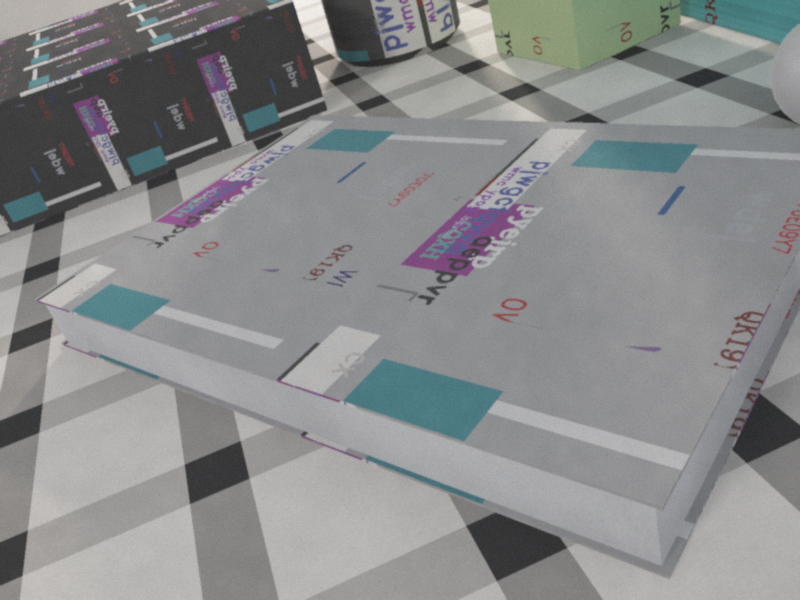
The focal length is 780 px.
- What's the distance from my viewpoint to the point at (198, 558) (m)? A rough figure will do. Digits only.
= 0.18
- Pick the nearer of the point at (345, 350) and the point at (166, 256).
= point at (345, 350)
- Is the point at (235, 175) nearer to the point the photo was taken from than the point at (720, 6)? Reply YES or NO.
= YES
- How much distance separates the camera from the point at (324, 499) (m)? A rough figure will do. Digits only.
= 0.19
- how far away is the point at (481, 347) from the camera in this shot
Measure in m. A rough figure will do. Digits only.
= 0.19
